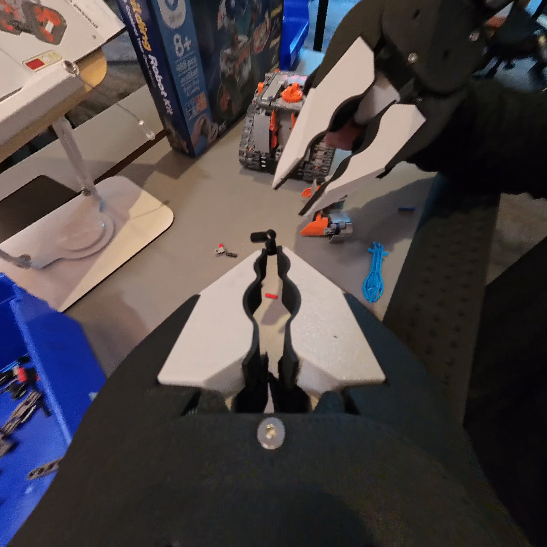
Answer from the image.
relative depth the point at (46,350) wrt the point at (342,361) - 12 cm
line length the point at (226,346) to the point at (342,361) - 4 cm
estimated depth of the point at (111,377) - 6 cm
farther item, the point at (26,218) vs the point at (226,346) - the point at (26,218)
3D distance between the point at (111,377) and the point at (46,350) - 19 cm
the point at (444,200) depth estimate - 36 cm
direct distance the point at (26,218)–the point at (172,114) - 29 cm
camera depth of the point at (172,114) - 37 cm
